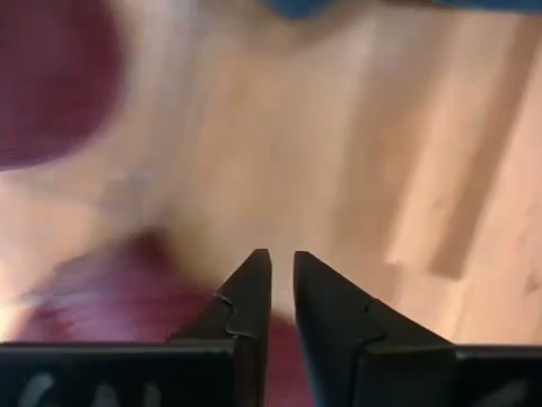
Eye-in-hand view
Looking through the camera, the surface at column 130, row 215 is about 23 centimeters away.
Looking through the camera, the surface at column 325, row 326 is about 8 centimeters away.
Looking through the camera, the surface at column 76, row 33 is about 22 centimeters away.
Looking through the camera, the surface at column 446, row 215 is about 22 centimeters away.
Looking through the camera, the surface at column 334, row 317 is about 7 centimeters away.
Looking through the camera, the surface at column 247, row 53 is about 22 centimeters away.
